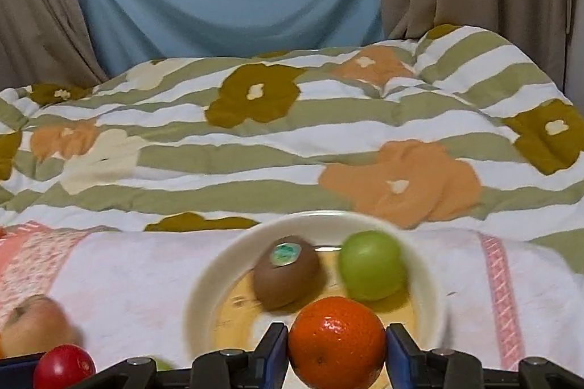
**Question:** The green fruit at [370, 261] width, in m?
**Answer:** 0.048m.

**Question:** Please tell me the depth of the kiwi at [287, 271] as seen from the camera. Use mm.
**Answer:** 324mm.

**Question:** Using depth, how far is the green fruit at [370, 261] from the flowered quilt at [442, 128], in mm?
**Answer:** 569mm.

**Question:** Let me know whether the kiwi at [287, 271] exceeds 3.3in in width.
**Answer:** No.

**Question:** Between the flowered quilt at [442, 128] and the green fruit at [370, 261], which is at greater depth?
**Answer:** The flowered quilt.

